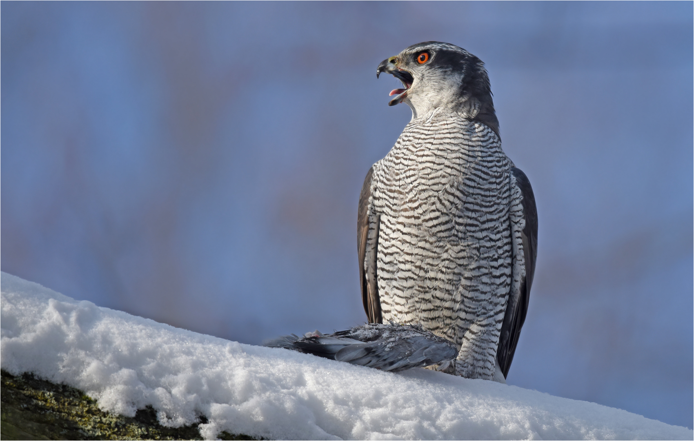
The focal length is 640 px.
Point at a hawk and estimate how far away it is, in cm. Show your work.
Pixel: (449, 217)
Endpoints: (430, 41), (466, 375)
Apparent size = sqrt((466 - 430)^2 + (375 - 41)^2) = 336 px
Real size ≈ 42.0 cm
Depth = focal length * real size / apparent size = 640 * 42.0 / 336 = 80.0 cm
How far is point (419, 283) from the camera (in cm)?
78.4
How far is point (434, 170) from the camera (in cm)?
77.9
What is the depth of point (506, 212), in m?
0.808
